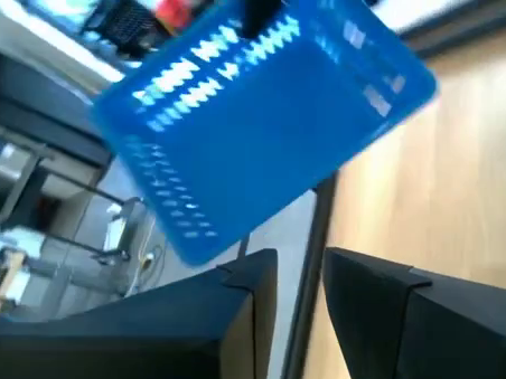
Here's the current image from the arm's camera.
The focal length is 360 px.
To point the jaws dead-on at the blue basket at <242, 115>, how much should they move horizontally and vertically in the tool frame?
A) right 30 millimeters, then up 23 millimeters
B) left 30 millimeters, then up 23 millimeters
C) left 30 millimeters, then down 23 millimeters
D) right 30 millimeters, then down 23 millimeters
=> B) left 30 millimeters, then up 23 millimeters
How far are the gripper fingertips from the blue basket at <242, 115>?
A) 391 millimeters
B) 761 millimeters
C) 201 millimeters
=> C) 201 millimeters
